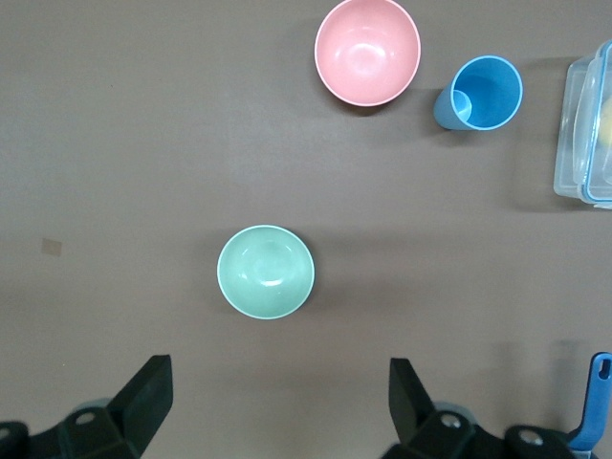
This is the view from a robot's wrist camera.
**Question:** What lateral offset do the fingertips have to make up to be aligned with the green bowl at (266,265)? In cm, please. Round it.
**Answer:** left: 5

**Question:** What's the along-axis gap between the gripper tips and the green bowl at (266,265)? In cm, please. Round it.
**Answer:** 39

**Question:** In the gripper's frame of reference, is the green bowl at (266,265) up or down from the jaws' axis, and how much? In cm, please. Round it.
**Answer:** down: 4

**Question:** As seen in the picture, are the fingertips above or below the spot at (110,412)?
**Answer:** above

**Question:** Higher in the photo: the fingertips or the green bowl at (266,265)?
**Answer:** the green bowl at (266,265)

